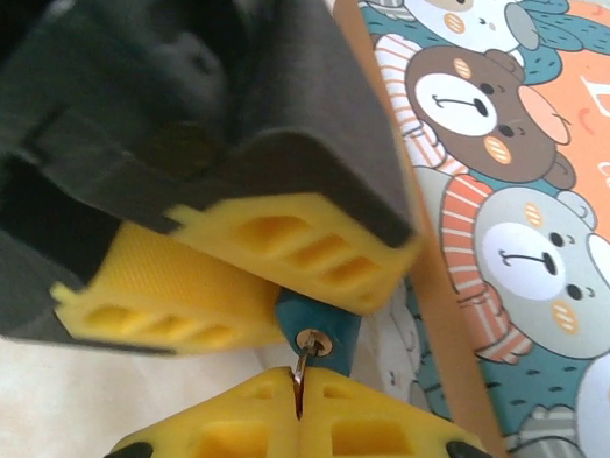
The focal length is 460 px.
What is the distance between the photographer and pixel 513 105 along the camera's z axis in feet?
0.440

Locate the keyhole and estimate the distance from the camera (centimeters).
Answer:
[316,342], 9.8 centimeters

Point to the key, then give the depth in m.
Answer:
[321,318], 0.096 m

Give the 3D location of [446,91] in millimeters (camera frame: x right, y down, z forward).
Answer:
(39, -38, 127)

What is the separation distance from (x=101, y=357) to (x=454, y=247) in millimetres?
106

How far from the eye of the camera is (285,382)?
0.084m

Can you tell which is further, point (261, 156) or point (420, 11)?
point (420, 11)

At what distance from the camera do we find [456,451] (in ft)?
0.205

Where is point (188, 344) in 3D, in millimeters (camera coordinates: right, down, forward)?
(-24, 24, 95)

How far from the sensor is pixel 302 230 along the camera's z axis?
65 mm

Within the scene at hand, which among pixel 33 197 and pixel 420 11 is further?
pixel 420 11

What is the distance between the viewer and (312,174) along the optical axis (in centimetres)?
5.2

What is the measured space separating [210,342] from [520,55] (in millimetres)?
131

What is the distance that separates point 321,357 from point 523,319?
1.73 inches

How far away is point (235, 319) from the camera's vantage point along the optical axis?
0.089 meters

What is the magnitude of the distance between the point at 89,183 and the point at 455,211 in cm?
8.3

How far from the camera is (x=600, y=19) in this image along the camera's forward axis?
17.7cm

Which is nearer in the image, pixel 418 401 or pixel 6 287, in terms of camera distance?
pixel 6 287

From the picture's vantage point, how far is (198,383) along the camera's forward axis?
0.465 feet
